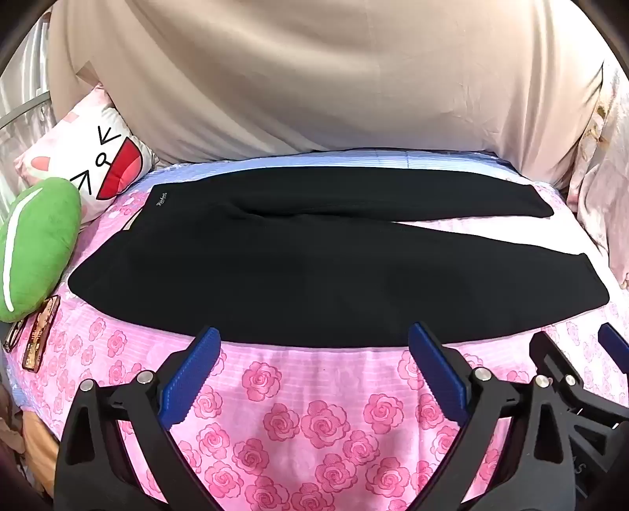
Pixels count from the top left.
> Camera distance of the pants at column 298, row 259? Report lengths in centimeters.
Roughly 29 cm.
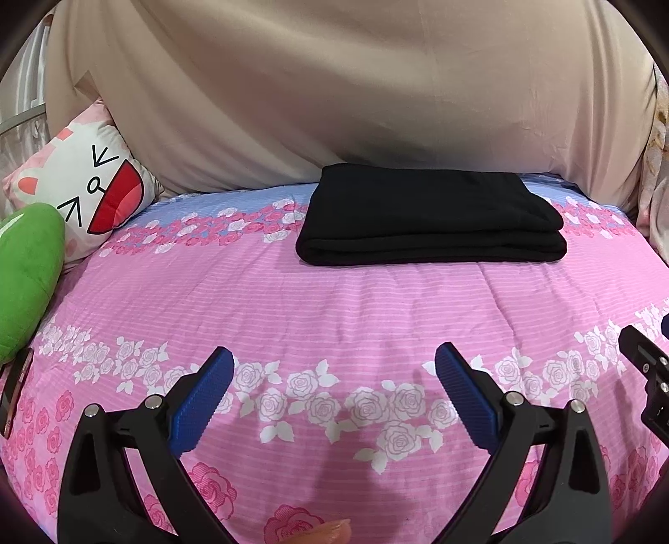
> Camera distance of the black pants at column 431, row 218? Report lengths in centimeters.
Roughly 23 cm.
